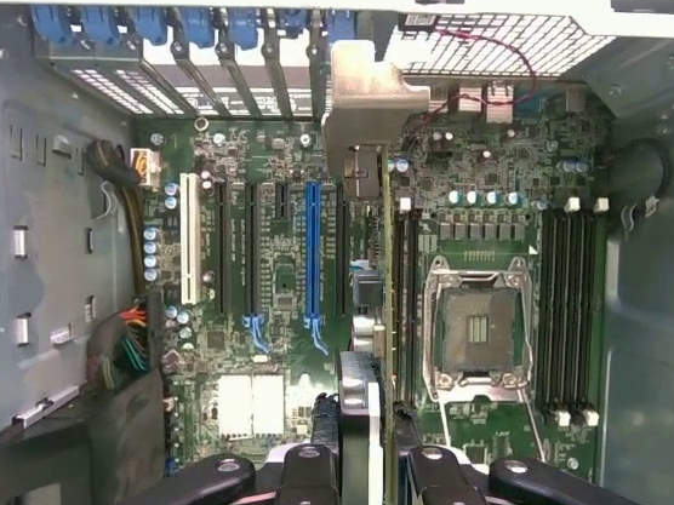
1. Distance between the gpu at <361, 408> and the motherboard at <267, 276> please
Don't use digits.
twenty-one centimetres
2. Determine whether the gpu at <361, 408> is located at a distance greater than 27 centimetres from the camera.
no
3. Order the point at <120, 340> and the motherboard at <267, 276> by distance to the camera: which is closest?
the point at <120, 340>
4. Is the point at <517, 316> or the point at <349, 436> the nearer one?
the point at <349, 436>
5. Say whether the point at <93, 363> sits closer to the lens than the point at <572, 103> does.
yes
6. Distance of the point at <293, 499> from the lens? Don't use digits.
eight centimetres
